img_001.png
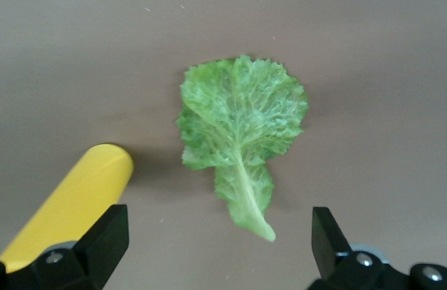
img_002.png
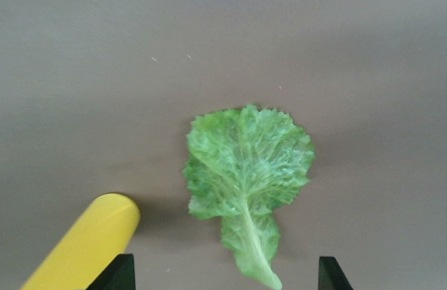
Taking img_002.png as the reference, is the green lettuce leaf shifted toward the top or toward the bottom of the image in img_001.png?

Toward the top.

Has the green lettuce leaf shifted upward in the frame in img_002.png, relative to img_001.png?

No.

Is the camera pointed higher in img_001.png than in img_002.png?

No.

